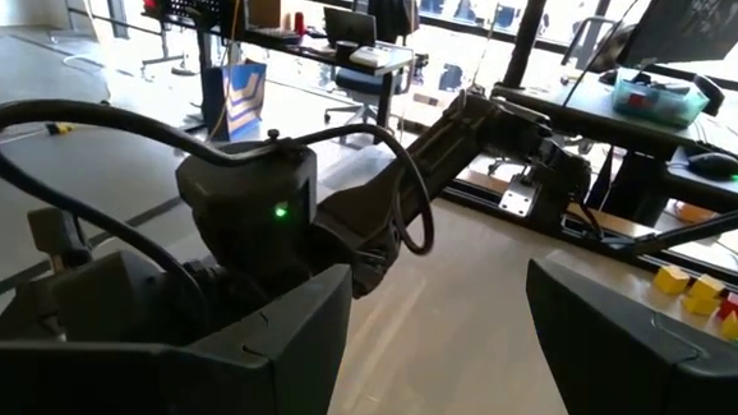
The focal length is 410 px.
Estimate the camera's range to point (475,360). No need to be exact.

Close to 0.46 metres.

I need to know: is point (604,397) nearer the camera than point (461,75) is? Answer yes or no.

yes

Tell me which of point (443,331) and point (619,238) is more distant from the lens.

The farther one is point (619,238).

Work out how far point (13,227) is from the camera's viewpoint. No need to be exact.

It's 1.82 metres away.

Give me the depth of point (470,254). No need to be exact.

Depth: 0.63 metres.

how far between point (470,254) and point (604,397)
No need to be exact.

About 0.57 metres.

